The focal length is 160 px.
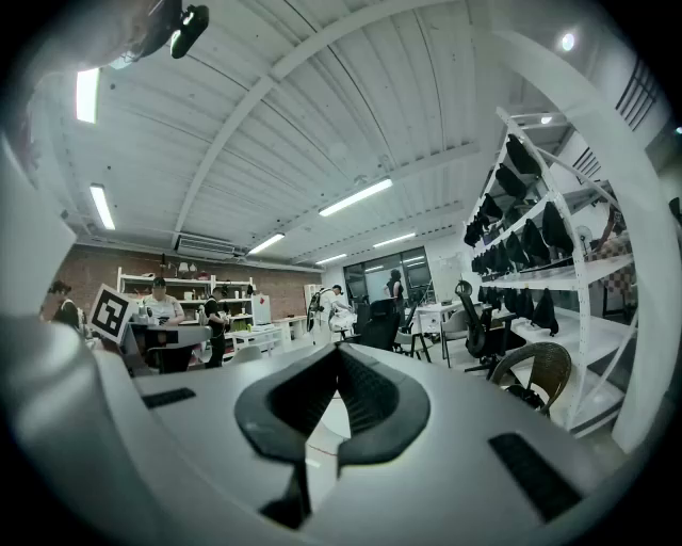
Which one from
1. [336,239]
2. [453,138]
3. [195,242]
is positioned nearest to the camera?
[453,138]

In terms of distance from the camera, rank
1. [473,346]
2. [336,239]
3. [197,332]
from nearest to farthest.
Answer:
[197,332], [473,346], [336,239]

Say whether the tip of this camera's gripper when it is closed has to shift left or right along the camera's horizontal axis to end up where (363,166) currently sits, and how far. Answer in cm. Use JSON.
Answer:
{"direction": "right", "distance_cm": 35.4}

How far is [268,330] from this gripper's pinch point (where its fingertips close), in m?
3.020

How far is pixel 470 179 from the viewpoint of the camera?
7.662 feet

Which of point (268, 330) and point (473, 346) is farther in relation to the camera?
point (268, 330)

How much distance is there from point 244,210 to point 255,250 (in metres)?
1.103

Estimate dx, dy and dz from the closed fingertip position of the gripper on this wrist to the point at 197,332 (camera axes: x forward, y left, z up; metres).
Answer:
(0.082, 0.211, -0.048)

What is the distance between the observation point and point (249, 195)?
7.348 feet

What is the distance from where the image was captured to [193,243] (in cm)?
277.4

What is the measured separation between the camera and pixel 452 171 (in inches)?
85.02

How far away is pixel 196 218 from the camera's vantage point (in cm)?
236.3

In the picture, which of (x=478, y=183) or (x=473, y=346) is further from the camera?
(x=478, y=183)

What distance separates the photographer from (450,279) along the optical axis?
434.8 cm

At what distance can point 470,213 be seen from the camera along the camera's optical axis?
11.397ft

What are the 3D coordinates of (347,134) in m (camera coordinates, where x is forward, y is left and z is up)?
(1.523, -0.096, 1.498)

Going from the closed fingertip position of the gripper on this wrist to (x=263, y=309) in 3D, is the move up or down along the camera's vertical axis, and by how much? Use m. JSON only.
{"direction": "down", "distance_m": 1.148}

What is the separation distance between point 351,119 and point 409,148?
2.990 feet

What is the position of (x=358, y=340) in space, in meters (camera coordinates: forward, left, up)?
(2.161, -0.273, -1.058)

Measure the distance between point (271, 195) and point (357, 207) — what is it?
164.4 centimetres

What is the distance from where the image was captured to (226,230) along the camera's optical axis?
10.042 ft

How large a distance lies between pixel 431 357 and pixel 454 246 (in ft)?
11.962

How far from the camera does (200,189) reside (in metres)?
1.794

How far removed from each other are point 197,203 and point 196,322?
7.884ft

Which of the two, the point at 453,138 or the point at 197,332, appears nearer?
the point at 197,332

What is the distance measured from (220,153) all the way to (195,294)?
3086 millimetres

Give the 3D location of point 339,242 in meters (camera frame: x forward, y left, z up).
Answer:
(4.805, 0.002, 0.728)
